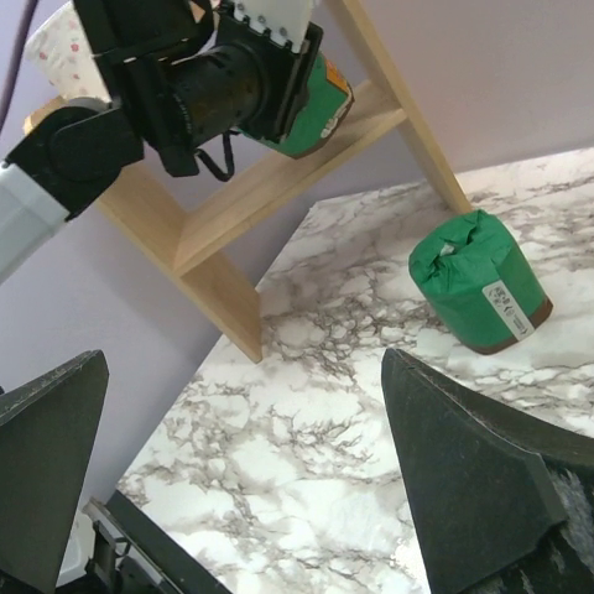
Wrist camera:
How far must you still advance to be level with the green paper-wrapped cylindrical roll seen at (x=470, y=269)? approx. 24.1 cm
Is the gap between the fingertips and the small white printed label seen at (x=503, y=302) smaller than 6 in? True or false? false
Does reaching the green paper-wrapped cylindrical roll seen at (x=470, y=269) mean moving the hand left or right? right
